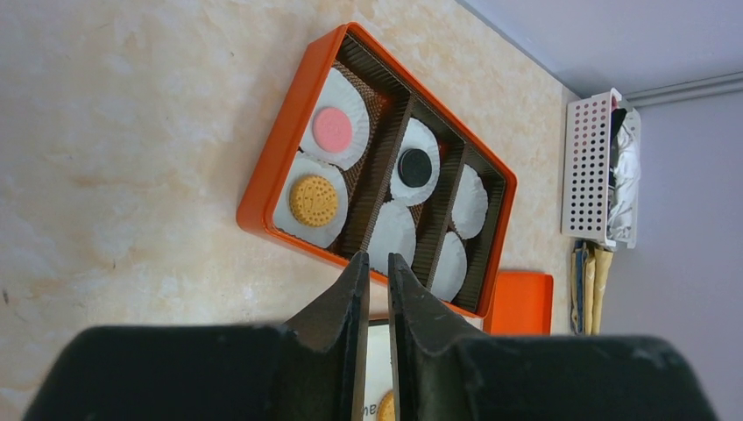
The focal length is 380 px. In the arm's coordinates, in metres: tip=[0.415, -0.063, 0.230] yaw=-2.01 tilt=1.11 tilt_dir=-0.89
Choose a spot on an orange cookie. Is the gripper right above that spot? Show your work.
Orange cookie: pixel (313, 197)
Spot straight below the gripper: (206, 246)
Gap right in the picture ≈ 0.089 m
Gap up in the picture ≈ 0.045 m
Picture right, in the arm's axes = (cos(yaw), sin(yaw)) = (cos(-2.01), sin(-2.01)) = (-0.425, -0.905)
Picture up, in the arm's axes = (-sin(yaw), cos(yaw)) = (0.905, -0.425)
Move = gap right · picture right + gap up · picture up = 0.089 · (-0.425, -0.905) + 0.045 · (0.905, -0.425) = (0.003, -0.100) m
Target = tip + move = (0.415, -0.063) + (0.003, -0.100) = (0.418, -0.163) m
Distance to move = √(0.003² + (-0.100)²) = 0.100 m
Lined up (within 0.02 m)? 0.100 ≥ 0.02, so no
